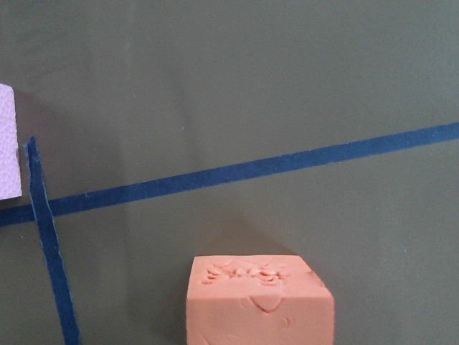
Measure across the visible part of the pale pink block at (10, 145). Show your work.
True span: about 6.0 cm
Edge pixels: (10, 88), (10, 198)
Apparent span = 198 - 88 = 110 px
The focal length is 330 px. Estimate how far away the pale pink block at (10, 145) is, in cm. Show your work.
Depth = focal length * true span / apparent span = 330 * 6.0 / 110 = 18.0 cm
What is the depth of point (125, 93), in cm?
18.6
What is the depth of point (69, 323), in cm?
19.2
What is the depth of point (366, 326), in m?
0.200
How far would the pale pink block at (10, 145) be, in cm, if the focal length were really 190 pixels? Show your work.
Depth = focal length * true span / apparent span = 190 * 6.0 / 110 = 10.4 cm
